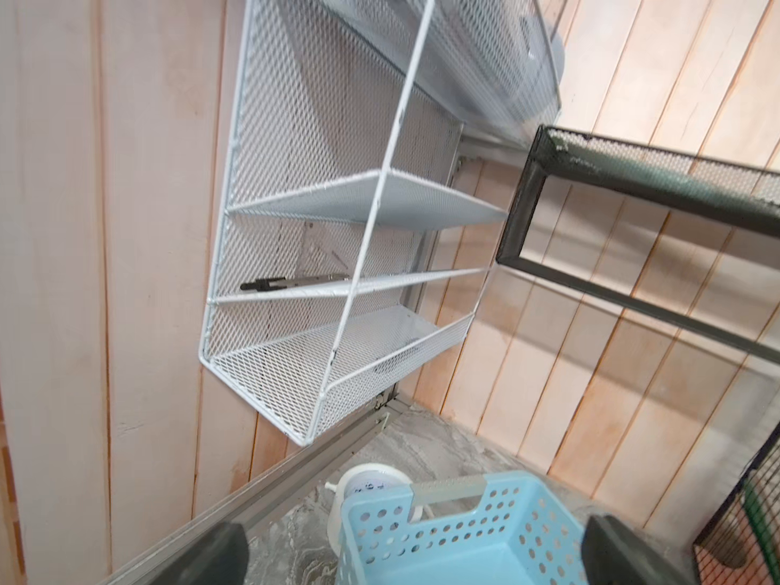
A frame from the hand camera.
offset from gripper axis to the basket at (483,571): 2.6 in right, then 10.4 in down
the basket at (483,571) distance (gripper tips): 12.1 in
